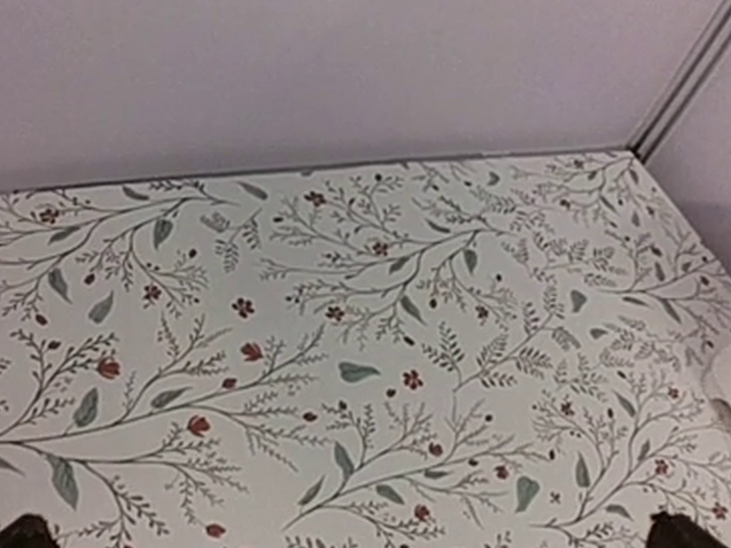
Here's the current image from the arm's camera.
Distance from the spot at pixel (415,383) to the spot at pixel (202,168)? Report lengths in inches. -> 10.6 inches
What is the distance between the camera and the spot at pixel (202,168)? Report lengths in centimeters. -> 60.2 centimeters
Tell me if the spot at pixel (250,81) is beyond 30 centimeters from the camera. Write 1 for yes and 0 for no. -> 1
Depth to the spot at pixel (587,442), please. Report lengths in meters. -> 0.547 meters
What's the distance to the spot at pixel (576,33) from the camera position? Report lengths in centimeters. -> 67.6 centimeters
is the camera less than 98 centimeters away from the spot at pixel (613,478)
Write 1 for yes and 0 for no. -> 1
